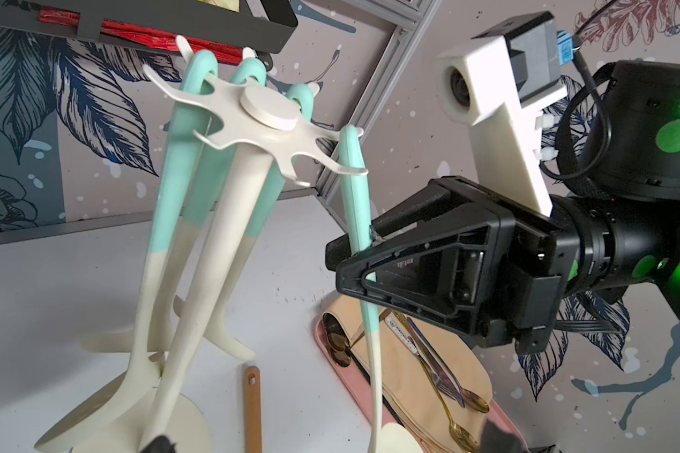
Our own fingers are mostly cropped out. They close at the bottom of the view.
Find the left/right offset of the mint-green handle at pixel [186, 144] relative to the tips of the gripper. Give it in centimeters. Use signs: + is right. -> -6.7
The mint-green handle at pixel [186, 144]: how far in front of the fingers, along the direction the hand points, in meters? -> 0.110
